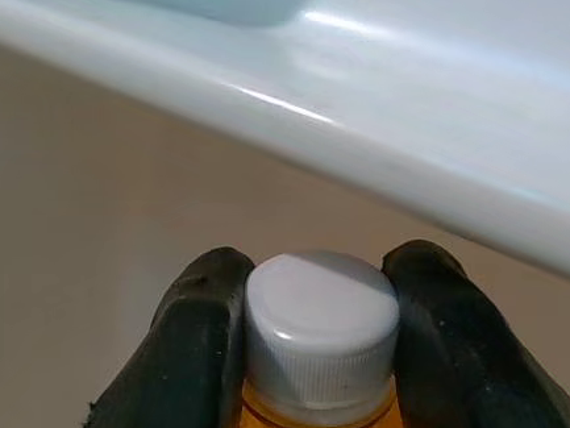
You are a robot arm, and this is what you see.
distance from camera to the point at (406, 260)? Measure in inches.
approx. 3.4 inches
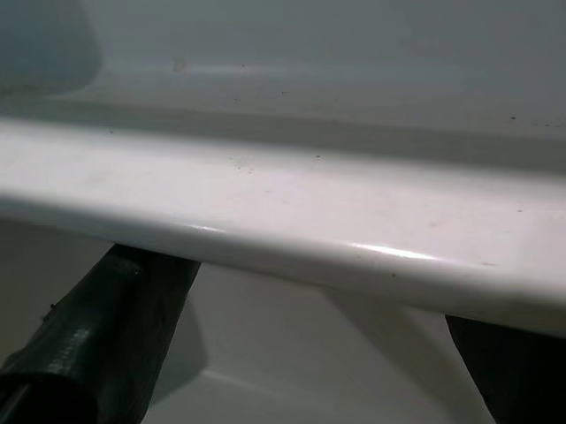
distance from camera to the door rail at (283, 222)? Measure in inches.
approx. 2.7 inches
